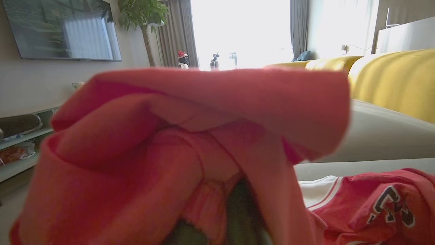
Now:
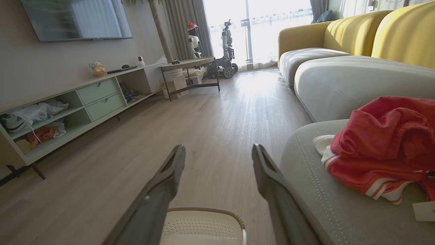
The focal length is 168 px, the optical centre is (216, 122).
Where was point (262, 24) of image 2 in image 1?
[249, 58]
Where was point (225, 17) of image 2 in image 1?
[215, 49]
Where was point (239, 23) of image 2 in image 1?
[227, 56]
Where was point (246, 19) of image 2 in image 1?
[234, 53]
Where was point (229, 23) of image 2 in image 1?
[217, 55]
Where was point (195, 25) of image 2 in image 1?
[185, 54]
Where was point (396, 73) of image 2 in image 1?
[367, 115]
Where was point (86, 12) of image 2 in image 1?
[77, 33]
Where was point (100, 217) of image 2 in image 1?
out of view
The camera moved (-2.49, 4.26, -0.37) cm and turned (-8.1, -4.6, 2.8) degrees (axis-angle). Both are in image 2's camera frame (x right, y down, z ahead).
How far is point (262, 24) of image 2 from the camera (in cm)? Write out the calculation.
In image 1: (249, 58)
Lens distortion: small
With the camera's turn undone = (249, 58) rotated by (8.1, 4.6, -2.8) degrees = (262, 25)
Parallax in y = 25 - 24 = 1 px, too small to triangulate
Depth ~ 352.9 cm
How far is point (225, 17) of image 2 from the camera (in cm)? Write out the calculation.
In image 1: (215, 49)
Lens distortion: small
With the camera's turn undone = (215, 49) rotated by (8.1, 4.6, -2.8) degrees = (225, 18)
Parallax in y = 18 - 17 = 1 px, too small to triangulate
Depth ~ 365.0 cm
